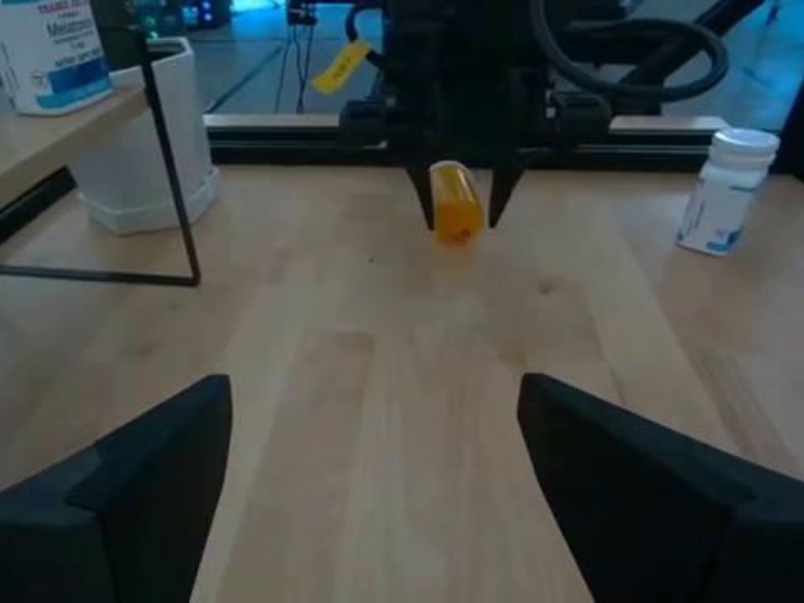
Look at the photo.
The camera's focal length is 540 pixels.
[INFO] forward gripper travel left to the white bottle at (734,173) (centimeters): 28.8
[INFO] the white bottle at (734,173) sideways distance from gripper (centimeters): right by 27.2
